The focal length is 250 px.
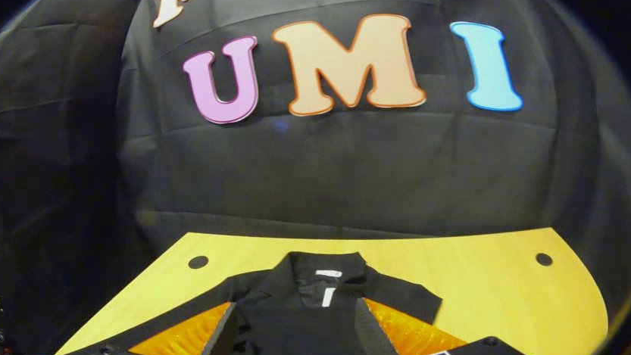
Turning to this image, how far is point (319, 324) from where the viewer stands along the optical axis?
321 millimetres

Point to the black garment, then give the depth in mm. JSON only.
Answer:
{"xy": [301, 346], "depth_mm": 280}

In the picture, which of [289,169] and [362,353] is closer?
[362,353]

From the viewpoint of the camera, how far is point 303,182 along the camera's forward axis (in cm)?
72.5

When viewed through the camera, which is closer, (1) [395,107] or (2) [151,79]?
(1) [395,107]

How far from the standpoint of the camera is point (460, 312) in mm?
313

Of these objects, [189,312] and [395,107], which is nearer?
[189,312]

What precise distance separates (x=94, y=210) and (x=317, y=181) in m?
0.800

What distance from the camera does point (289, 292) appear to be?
15.70 inches

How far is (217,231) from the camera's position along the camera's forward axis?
0.825m

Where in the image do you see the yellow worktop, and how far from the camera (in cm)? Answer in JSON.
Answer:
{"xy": [490, 278], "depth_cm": 36.8}

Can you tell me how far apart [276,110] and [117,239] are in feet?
2.704

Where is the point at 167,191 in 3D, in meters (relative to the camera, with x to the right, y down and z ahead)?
(-0.558, 0.041, 0.829)

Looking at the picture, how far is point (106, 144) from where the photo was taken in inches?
27.99

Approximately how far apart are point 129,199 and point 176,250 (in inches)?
19.51

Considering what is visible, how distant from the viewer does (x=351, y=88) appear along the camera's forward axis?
2.043ft

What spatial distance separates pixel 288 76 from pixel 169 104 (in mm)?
430

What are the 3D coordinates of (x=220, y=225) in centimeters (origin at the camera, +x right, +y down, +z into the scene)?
(-33.5, 18.6, 82.0)

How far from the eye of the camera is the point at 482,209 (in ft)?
1.914
